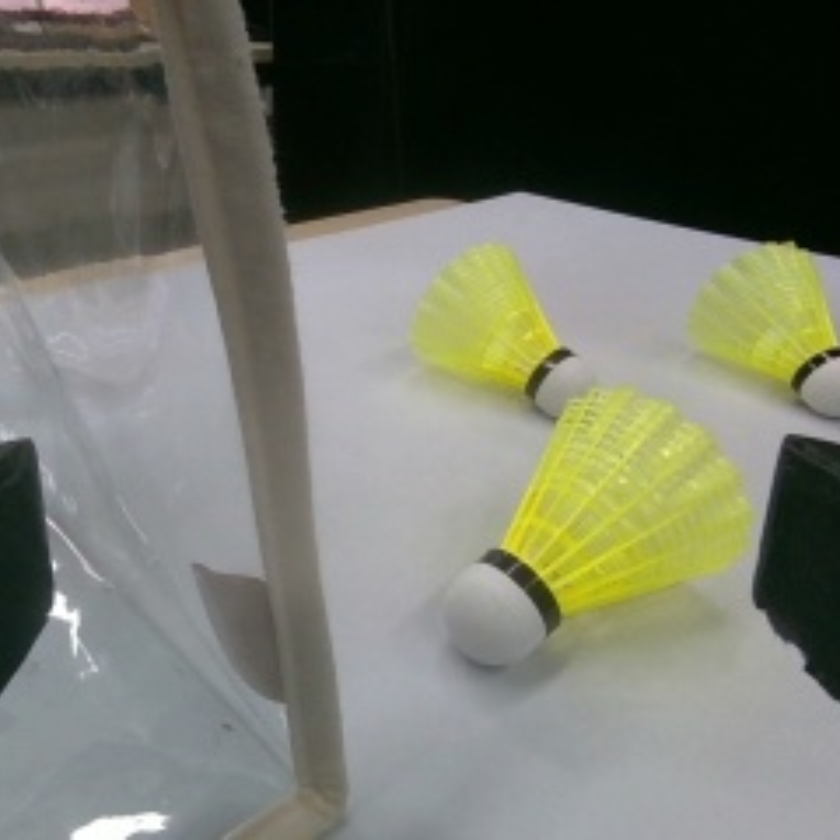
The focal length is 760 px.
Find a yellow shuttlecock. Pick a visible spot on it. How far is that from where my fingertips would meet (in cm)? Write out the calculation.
Where the fingertips would meet: at (391, 470), depth ~ 11.4 cm
Yellow shuttlecock: at (761, 323), depth ~ 34.7 cm
Ahead = object depth - fingertip depth = 34.7 - 11.4 = 23.3 cm
Right of the fingertips ~ 19.0 cm
Down from the fingertips ~ -5.2 cm
Straight-line distance = sqrt(ahead**2 + right**2 + down**2) = sqrt(23.3**2 + 19.0**2 + (-5.2)**2) = 30.5 cm
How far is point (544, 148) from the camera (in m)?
1.045
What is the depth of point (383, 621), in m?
0.219
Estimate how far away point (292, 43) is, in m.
1.502
